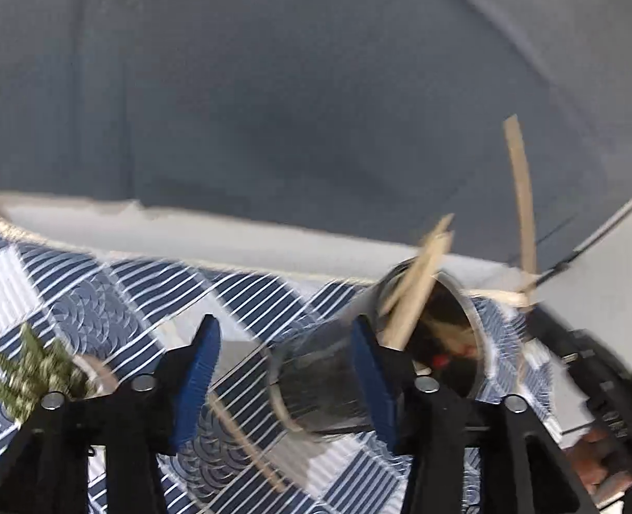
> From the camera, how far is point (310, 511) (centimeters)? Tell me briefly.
Its depth is about 23.6 cm.
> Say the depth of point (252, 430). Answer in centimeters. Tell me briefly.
Depth: 25.7 cm.
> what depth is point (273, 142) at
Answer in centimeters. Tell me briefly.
Point (273, 142) sits about 26.6 cm away.
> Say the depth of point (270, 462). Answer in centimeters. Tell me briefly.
The depth is 24.8 cm.
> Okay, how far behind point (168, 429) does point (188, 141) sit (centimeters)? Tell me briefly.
Just about 18.4 cm.
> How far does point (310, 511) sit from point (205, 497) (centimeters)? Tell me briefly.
Around 10.3 cm.
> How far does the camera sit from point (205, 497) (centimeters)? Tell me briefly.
It's 20.4 cm away.
